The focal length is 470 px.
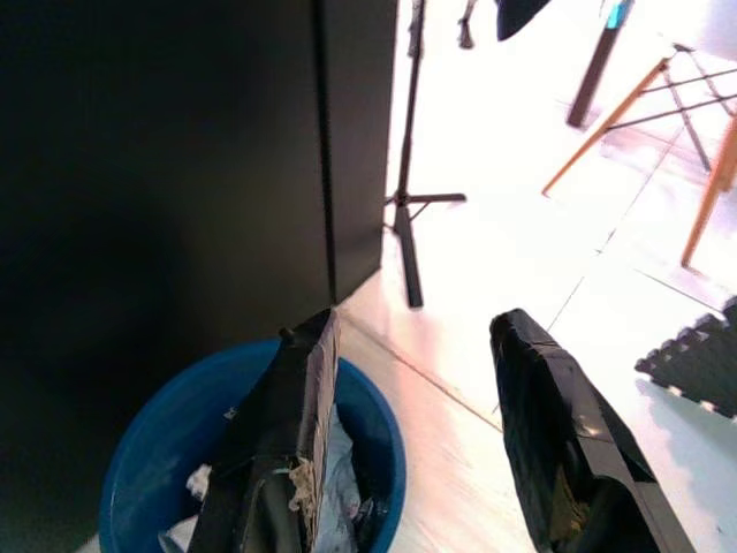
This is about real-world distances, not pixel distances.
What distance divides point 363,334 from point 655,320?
0.57m

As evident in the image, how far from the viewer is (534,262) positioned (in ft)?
3.24

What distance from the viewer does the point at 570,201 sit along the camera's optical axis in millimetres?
1114

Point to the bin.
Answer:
[144, 432]

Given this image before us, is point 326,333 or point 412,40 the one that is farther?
point 412,40

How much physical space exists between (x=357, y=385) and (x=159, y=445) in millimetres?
220

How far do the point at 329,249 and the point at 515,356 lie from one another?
2.260ft

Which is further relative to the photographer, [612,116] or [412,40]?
[612,116]

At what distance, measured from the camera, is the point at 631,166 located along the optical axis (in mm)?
1214

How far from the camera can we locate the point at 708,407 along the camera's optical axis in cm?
77.9

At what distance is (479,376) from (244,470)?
2.634ft

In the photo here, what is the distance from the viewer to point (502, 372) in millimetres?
95

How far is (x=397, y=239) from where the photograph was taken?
1.01 meters

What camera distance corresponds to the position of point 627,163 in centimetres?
122.1

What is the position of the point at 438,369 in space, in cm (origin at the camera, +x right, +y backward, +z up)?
(12.7, -82.6, -17.6)

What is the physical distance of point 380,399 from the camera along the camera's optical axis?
48.2 centimetres

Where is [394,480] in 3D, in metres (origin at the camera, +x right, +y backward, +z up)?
(0.027, -0.436, -0.197)

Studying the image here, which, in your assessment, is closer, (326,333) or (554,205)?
(326,333)
